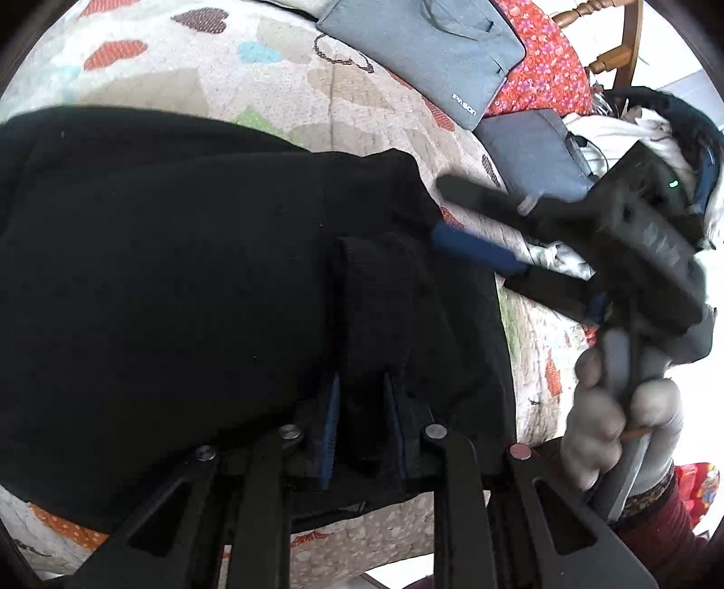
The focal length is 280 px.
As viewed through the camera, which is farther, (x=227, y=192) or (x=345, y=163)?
(x=345, y=163)

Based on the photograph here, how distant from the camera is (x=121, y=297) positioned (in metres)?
0.062

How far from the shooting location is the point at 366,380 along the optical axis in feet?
0.371

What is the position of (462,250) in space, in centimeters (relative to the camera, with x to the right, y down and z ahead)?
(5.7, -3.0, 14.6)

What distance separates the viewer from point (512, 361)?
0.275 m

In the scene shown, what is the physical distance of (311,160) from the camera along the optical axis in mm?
137

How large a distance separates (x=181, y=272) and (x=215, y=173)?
0.046 m

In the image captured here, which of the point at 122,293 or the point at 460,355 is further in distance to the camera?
the point at 460,355

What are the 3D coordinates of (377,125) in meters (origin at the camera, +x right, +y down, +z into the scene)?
(0.017, -0.179, 0.238)

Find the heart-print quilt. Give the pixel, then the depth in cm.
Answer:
(317,91), 20.5 cm

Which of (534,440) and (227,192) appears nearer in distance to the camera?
(227,192)

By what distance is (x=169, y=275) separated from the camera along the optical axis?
0.249 ft

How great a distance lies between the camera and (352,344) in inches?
4.48

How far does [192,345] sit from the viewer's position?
0.078m

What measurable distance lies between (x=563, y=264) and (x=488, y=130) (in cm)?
36.4

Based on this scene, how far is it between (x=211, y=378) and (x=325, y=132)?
0.636 ft

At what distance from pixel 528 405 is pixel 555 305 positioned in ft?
0.713

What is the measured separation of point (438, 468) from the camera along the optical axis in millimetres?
62
